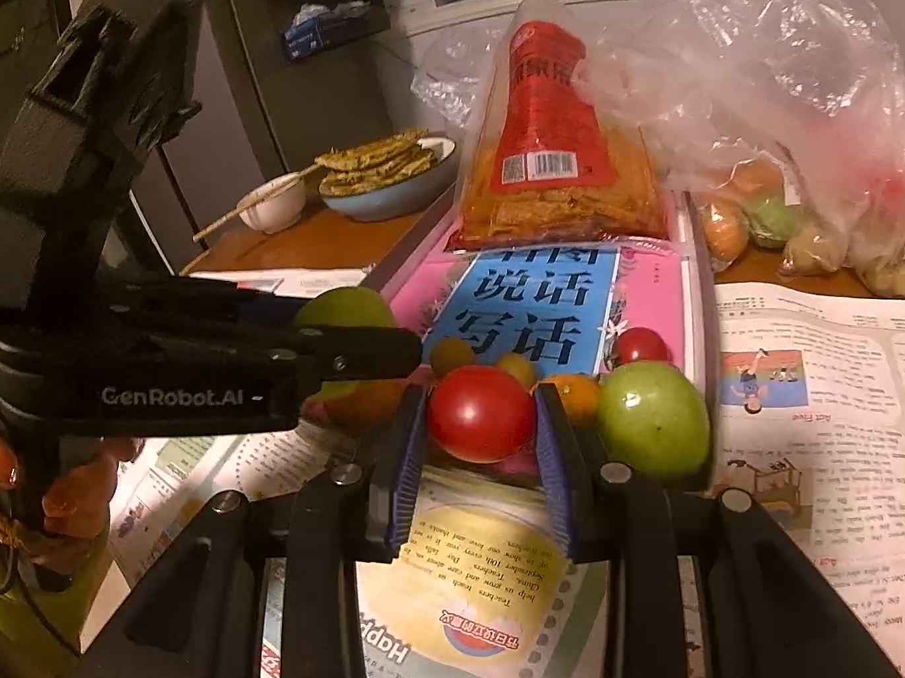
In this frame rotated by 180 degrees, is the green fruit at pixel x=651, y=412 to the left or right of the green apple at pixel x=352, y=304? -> left
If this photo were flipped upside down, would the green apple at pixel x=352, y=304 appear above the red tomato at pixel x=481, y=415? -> no
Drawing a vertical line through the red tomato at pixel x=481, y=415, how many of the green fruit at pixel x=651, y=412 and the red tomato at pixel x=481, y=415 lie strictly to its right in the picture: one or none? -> one
